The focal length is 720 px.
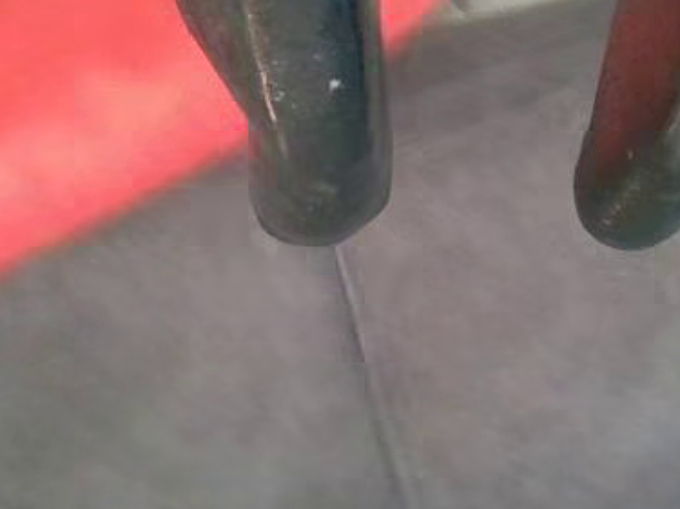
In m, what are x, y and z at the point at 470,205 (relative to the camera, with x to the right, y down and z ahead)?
(0.073, -0.027, 0.391)

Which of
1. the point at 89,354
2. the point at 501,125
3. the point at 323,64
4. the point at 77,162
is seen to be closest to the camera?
the point at 323,64

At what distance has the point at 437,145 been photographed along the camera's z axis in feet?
1.317

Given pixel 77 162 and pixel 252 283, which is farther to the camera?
pixel 252 283

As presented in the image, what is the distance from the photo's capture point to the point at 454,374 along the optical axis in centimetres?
42.1

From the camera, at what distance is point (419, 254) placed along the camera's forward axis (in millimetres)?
405

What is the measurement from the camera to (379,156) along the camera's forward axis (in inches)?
3.18

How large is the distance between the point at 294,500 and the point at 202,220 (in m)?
0.195

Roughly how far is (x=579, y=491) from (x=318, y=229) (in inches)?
16.12

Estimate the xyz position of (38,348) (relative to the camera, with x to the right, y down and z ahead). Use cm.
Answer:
(-17.9, 5.6, 45.6)

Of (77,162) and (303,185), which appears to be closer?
(303,185)

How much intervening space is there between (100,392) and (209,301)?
9.0 cm

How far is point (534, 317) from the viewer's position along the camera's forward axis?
393 millimetres

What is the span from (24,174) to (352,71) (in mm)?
244

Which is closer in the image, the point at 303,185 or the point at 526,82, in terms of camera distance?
the point at 303,185

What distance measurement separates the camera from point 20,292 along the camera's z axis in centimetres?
45.3

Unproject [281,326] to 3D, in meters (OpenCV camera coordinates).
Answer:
(-0.033, 0.043, 0.437)

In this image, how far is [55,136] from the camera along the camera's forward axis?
0.271 meters

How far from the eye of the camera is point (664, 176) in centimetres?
7.6

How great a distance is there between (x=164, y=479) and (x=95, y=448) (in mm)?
47

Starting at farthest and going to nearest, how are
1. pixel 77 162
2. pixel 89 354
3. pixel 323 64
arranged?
pixel 89 354
pixel 77 162
pixel 323 64

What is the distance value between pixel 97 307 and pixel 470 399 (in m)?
0.229

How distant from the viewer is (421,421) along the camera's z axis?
1.455 ft
